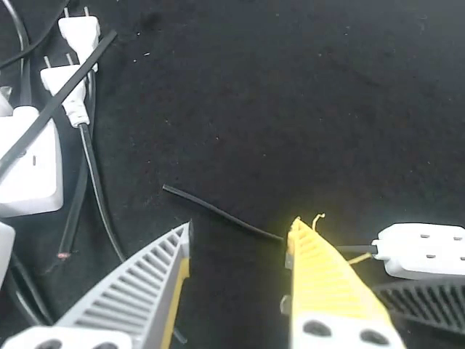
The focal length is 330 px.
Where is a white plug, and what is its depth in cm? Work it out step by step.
Pixel: (80, 30)
Edges: (67, 40), (97, 20)
Size in pixels = sqrt((97 - 67)^2 + (40 - 20)^2) = 36 px
Physical size ≈ 2.5 cm
Distance from the camera = focal length * physical size / size in pixels = 330 * 2.5 / 36 = 22.9 cm
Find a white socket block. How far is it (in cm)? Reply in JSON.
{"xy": [31, 187], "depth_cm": 15.4}
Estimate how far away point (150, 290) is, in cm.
9.3
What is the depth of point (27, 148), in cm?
16.2
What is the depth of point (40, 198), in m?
0.155
